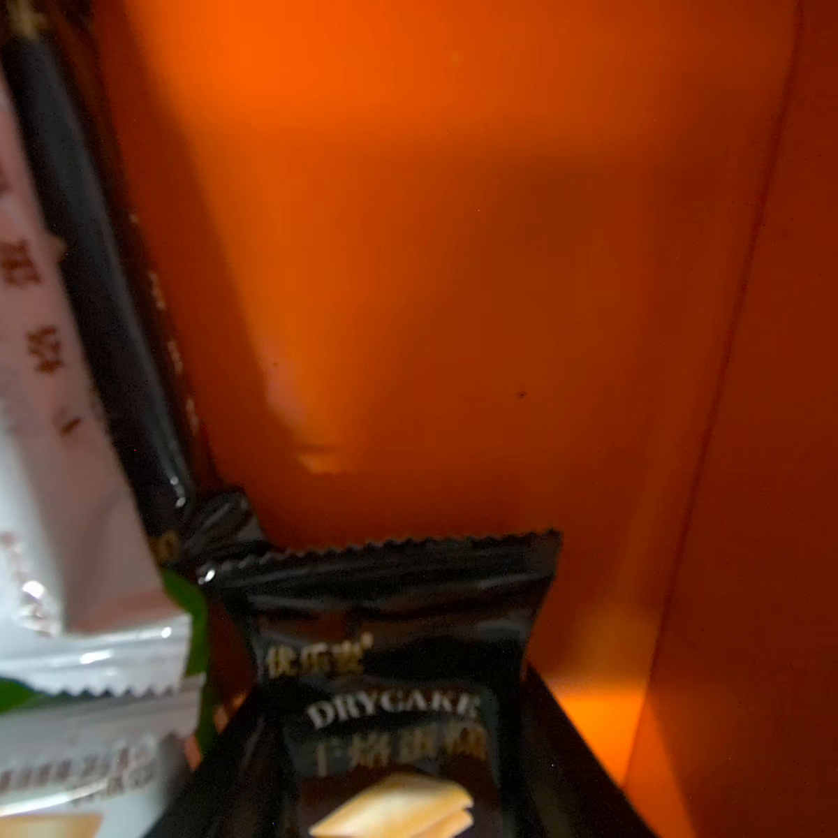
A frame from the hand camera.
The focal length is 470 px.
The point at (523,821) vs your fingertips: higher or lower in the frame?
lower
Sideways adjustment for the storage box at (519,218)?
0.7in to the right
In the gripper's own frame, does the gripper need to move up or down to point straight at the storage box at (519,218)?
up
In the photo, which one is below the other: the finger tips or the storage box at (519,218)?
the finger tips
